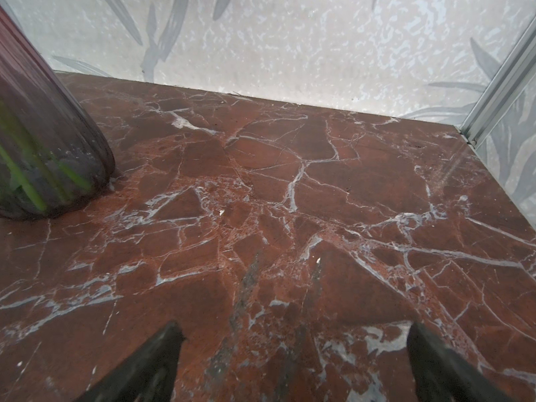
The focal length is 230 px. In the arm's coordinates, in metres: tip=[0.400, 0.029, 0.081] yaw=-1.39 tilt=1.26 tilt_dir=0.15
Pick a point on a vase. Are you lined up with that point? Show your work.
Vase: pixel (30, 139)
Spot straight below the gripper: (282, 371)
Error right in the image ≈ -0.195 m
Error up in the image ≈ 0.117 m
Image right, in the arm's axes = (cos(yaw), sin(yaw)) = (cos(-1.39), sin(-1.39)) = (0.180, -0.984)
Image up, in the arm's axes = (-sin(yaw), cos(yaw)) = (0.984, 0.180)
Move = error right × image right + error up × image up = -0.195 × (0.180, -0.984) + 0.117 × (0.984, 0.180) = (0.080, 0.213) m
New position = tip + move = (0.400, 0.029) + (0.080, 0.213) = (0.480, 0.242) m
Distance to move = √(0.080² + 0.213²) = 0.228 m
Lined up (within 0.02 m)? 0.228 ≥ 0.02, so no
